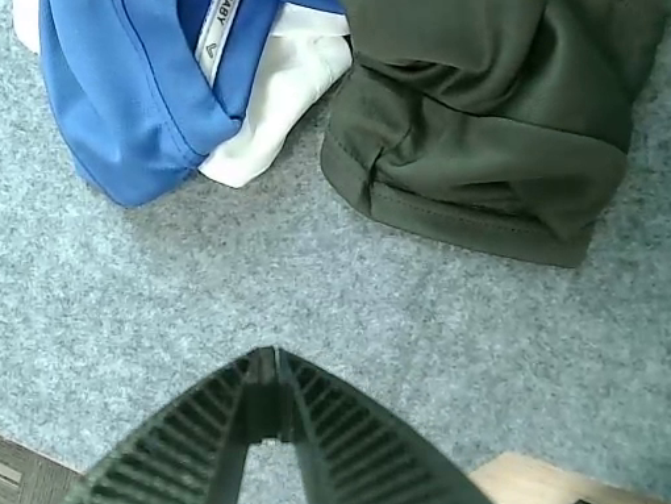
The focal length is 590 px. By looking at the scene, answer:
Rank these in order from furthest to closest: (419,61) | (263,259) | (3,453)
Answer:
(3,453)
(263,259)
(419,61)

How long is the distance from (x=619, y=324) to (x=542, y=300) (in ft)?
0.094

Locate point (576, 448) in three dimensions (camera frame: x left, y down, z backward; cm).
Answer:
(-9.5, 7.7, -23.8)

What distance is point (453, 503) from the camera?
8.3 cm

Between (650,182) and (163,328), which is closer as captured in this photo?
(650,182)

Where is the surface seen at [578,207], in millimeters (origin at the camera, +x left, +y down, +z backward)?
(-86, -16, -216)

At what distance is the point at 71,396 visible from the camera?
288 millimetres

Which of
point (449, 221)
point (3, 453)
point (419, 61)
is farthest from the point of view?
point (3, 453)

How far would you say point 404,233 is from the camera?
0.250 meters

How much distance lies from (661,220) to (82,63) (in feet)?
0.737

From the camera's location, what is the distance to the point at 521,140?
0.657 ft

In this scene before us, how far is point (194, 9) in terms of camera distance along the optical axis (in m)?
0.214

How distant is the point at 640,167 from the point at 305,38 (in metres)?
0.136

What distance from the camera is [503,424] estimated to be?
0.245 m

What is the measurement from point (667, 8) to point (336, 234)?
0.144 meters

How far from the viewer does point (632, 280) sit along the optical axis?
0.232 metres

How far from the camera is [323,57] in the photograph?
23.6 cm

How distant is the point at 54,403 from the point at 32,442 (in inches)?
1.00

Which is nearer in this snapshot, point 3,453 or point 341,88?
point 341,88

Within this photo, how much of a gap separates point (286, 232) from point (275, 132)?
0.045m

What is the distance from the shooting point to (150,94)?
0.223 meters

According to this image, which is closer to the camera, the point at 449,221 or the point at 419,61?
the point at 419,61

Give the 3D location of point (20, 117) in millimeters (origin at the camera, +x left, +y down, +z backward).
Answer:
(154, -65, -285)
